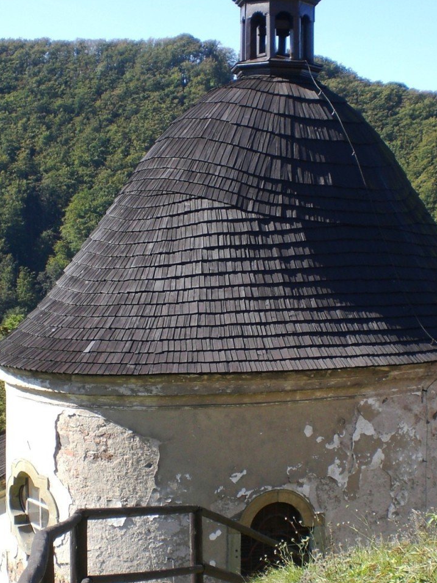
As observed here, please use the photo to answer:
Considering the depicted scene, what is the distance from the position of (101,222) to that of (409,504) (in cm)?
459

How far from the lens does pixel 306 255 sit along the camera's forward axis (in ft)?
27.7

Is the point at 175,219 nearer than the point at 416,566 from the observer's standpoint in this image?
No

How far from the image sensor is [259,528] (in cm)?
796

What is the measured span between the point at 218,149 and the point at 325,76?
4368 cm

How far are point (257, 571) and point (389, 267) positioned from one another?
3412 millimetres

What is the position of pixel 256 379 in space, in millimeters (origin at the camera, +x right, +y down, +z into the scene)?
(350, 817, 7685)

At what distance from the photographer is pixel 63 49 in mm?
57895

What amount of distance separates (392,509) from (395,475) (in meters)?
0.35

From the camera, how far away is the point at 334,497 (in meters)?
7.98

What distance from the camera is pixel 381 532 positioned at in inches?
319

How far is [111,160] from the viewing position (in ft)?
149

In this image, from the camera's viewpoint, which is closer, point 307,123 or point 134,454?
point 134,454

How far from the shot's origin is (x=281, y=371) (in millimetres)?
7533

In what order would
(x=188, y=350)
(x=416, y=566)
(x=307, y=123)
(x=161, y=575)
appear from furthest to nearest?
1. (x=307, y=123)
2. (x=188, y=350)
3. (x=161, y=575)
4. (x=416, y=566)

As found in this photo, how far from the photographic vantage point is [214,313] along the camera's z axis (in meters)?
7.97

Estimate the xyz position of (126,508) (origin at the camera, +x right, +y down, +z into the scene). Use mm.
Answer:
(-658, 1542, 5887)

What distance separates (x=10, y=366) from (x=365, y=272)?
12.4 ft

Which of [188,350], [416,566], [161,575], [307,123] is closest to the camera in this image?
[416,566]

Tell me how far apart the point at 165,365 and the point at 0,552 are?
15.3ft

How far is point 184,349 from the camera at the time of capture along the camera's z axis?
7.70 metres

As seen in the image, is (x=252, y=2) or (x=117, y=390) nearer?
(x=117, y=390)

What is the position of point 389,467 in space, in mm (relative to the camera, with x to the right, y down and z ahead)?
(1717, 1761, 8155)
